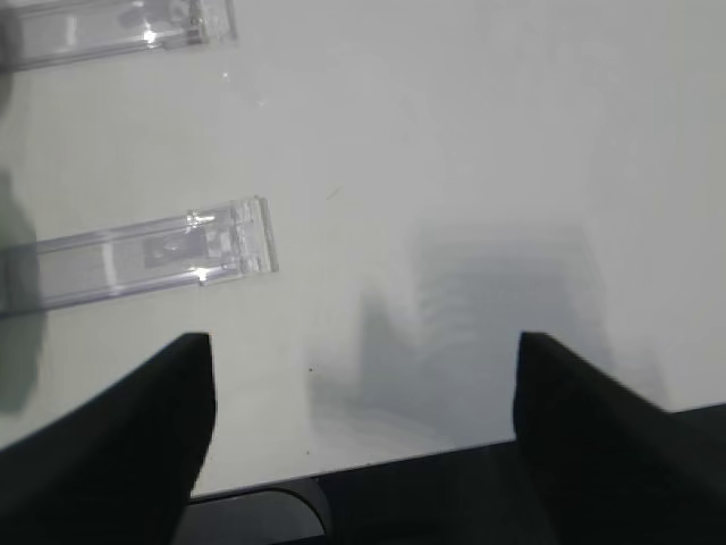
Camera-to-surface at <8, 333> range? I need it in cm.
26.6 centimeters.
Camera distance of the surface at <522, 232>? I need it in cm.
28.1 centimeters.
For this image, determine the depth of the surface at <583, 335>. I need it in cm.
27.4 centimeters.
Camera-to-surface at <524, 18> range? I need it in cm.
29.8 centimeters.
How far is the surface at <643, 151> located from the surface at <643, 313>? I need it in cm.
8.4 centimeters.
